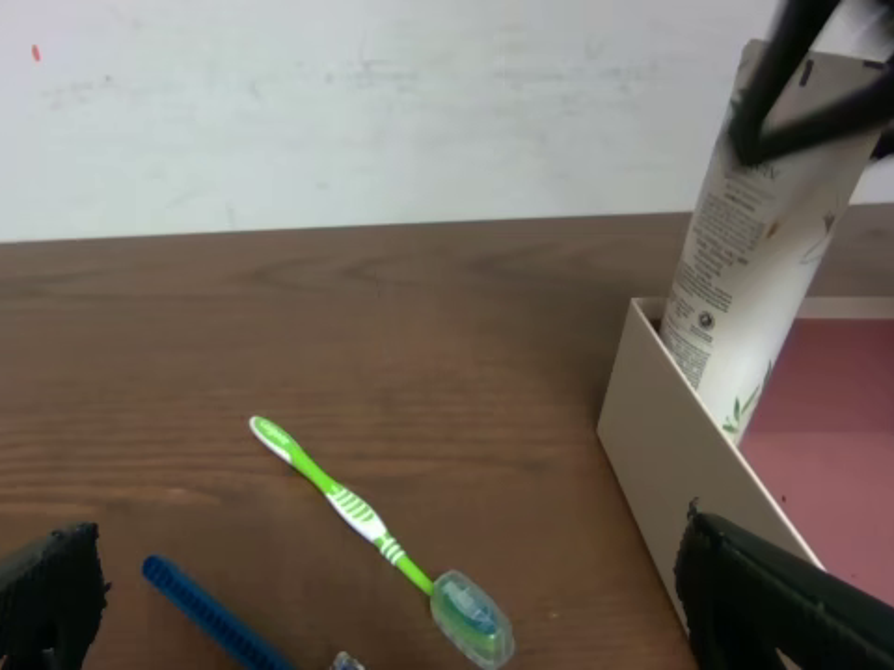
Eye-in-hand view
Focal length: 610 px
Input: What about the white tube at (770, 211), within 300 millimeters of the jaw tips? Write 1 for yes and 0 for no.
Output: 1
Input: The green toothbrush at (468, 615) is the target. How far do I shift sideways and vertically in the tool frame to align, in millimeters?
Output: right 36 millimeters / down 130 millimeters
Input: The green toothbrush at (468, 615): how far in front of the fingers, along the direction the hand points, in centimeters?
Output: around 9 centimeters
